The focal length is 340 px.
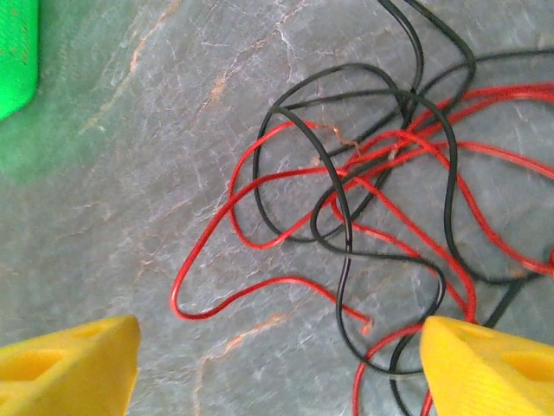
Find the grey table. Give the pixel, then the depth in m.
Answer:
(130, 173), 0.296 m

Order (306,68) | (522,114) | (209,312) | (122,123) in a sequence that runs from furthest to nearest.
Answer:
(122,123), (209,312), (306,68), (522,114)

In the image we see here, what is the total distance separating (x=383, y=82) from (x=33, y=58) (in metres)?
0.416

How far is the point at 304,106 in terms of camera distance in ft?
0.691

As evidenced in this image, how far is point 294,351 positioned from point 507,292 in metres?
0.117

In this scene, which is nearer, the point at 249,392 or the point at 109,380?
the point at 109,380

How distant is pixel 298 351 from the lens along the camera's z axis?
20.0 cm

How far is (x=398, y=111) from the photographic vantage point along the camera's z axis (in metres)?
0.177

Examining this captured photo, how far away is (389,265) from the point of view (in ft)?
0.581

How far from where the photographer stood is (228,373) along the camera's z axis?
225 millimetres

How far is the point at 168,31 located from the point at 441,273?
0.278 m

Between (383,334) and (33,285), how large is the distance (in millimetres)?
381

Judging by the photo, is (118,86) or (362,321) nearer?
(362,321)

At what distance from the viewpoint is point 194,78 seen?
264 millimetres

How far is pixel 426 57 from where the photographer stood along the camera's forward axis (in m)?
0.176

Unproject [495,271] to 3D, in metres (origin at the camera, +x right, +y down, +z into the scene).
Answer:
(0.098, 0.030, 0.153)

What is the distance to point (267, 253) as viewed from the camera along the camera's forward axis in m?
0.216

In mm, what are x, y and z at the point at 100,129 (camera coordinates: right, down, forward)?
(-174, -73, 326)
